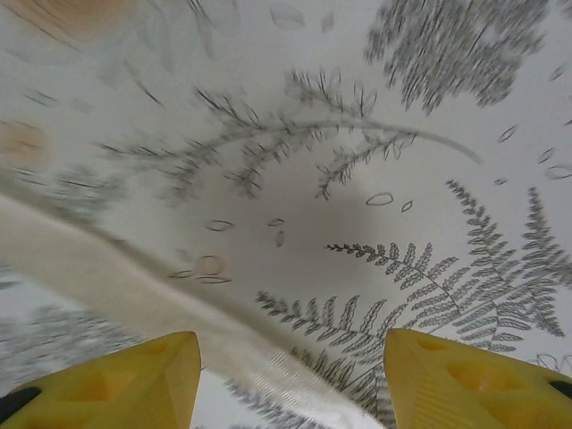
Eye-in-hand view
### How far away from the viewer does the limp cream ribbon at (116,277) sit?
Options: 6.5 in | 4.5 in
4.5 in

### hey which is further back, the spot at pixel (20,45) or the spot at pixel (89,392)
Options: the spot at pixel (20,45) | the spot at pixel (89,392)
the spot at pixel (20,45)

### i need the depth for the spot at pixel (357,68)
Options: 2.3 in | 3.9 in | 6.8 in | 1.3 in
3.9 in

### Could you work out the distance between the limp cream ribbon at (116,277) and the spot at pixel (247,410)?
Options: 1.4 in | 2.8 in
2.8 in

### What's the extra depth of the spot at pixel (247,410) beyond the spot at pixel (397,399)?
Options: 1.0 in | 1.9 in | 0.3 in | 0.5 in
1.9 in

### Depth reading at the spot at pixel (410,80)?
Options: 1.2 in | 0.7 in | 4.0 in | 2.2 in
4.0 in

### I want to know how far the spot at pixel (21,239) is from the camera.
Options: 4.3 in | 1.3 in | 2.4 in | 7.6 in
4.3 in

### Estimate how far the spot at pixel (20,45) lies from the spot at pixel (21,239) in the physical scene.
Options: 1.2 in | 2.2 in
2.2 in

